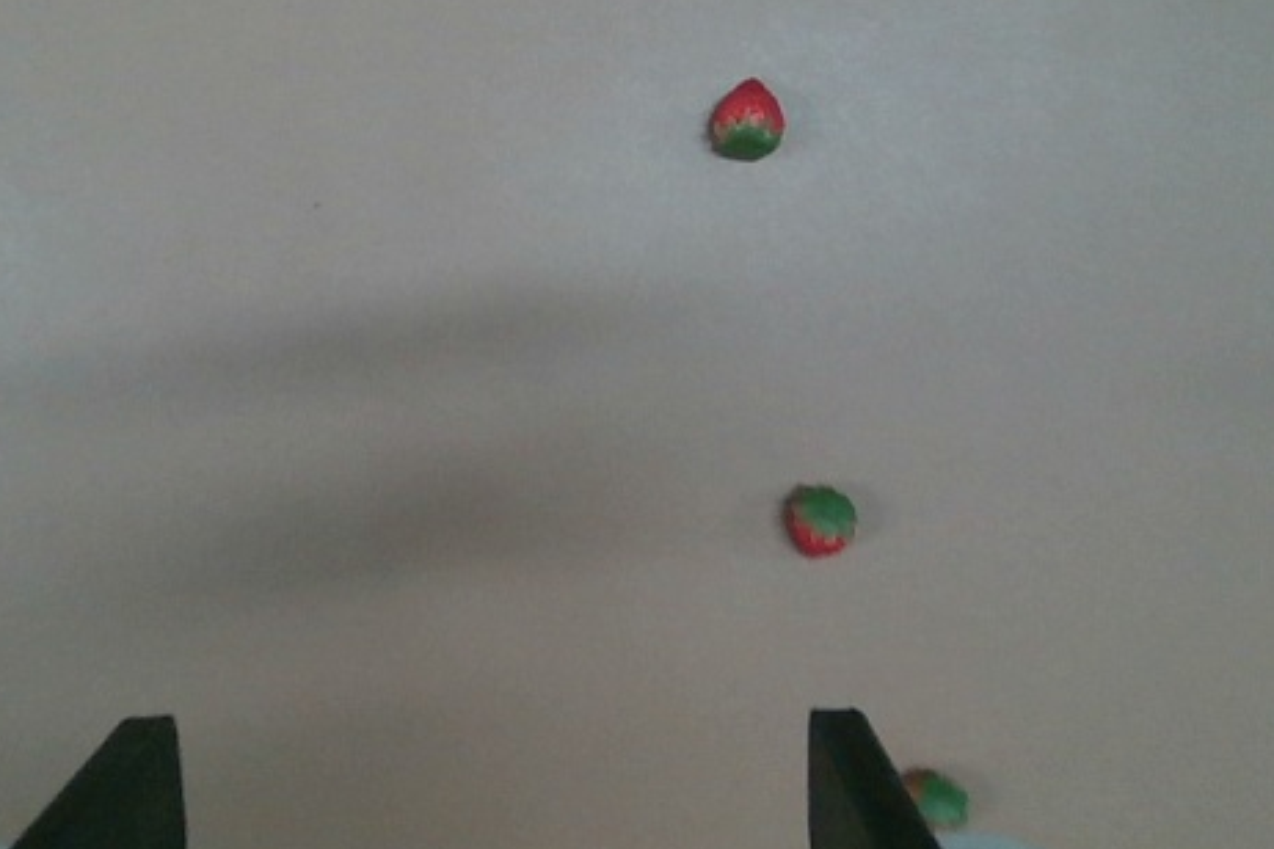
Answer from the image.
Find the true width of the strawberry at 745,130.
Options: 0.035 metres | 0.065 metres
0.035 metres
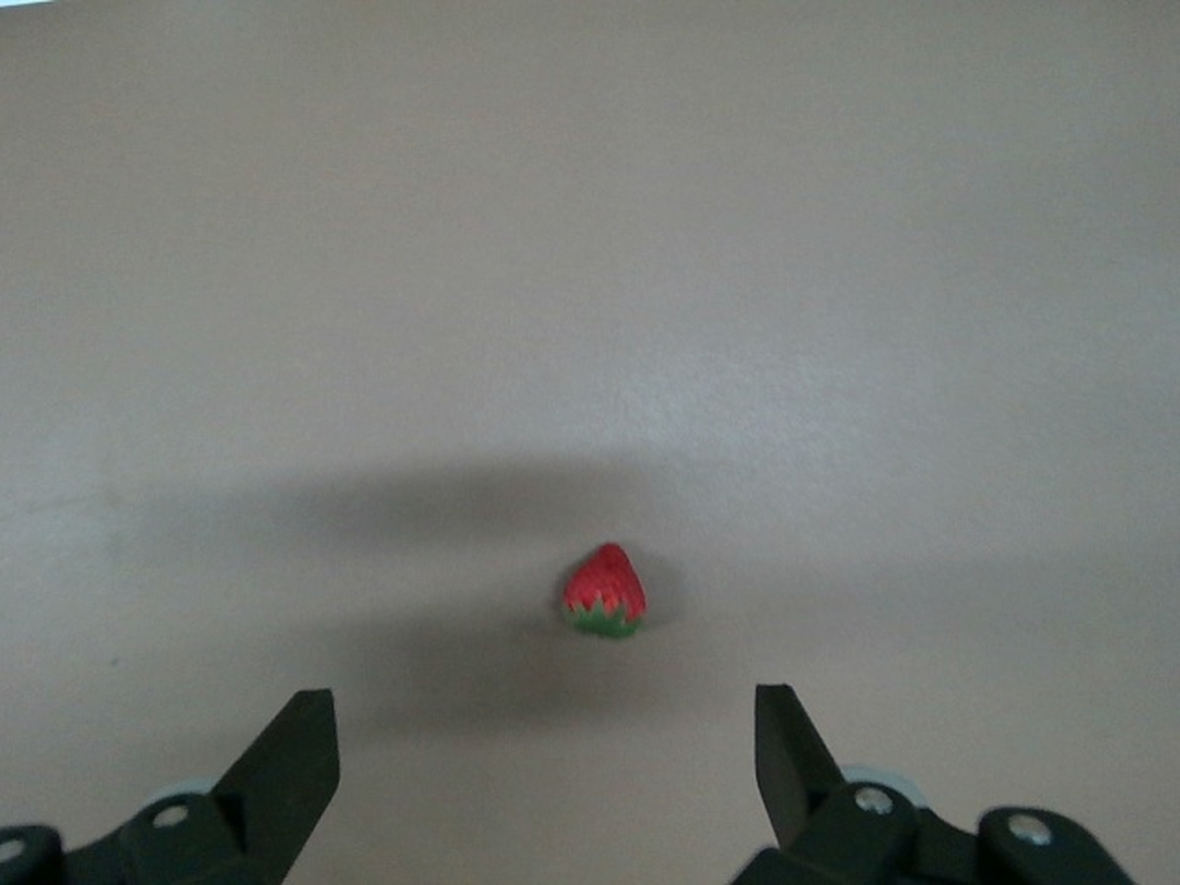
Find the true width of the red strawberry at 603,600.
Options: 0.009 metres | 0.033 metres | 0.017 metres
0.033 metres
